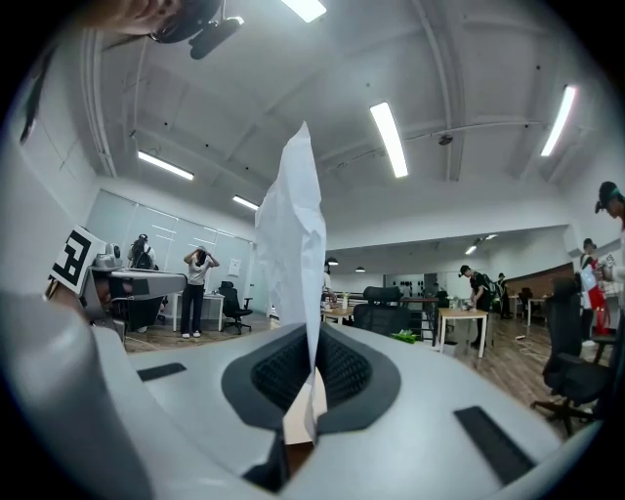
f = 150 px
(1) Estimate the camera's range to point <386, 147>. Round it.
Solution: Point <386, 147> has a depth from the camera of 1.5 m.
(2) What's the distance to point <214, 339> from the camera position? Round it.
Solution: Point <214, 339> is at a depth of 2.0 m.
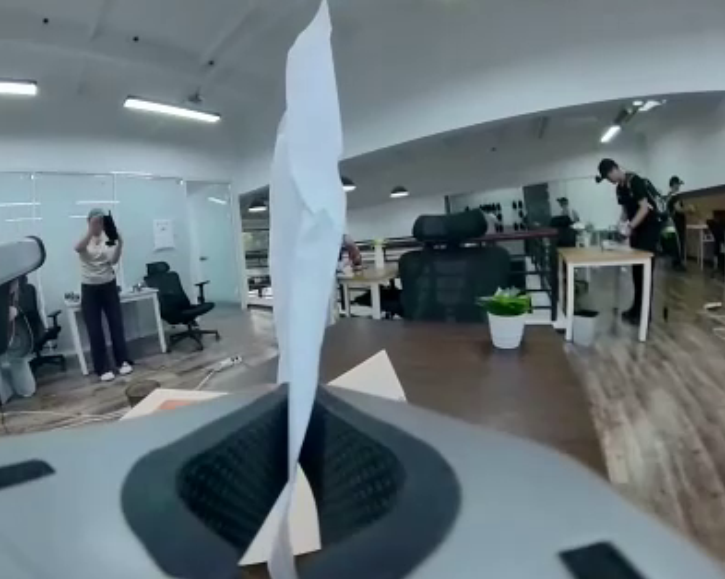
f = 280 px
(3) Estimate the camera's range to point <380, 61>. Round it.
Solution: Point <380, 61> has a depth from the camera of 2.8 m.
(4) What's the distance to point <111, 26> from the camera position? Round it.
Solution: Point <111, 26> is at a depth of 1.4 m.
